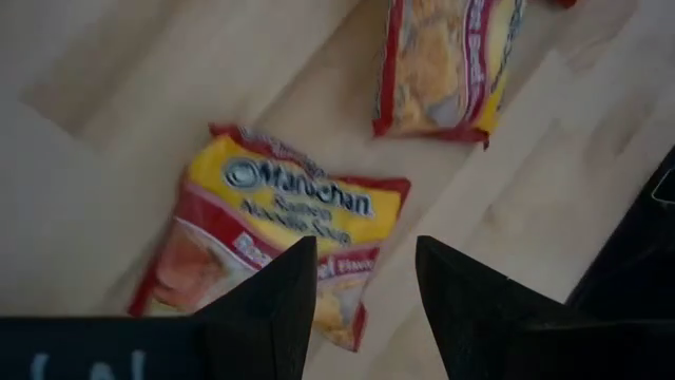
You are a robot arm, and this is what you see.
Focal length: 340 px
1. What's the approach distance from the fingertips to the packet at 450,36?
Approximately 4.3 inches.
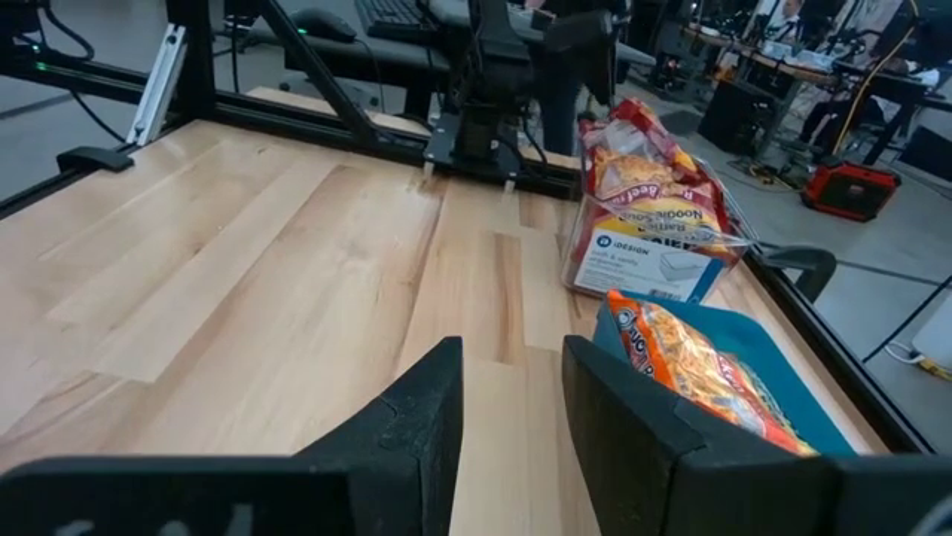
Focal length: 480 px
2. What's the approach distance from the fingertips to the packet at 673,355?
Approximately 5.7 inches.
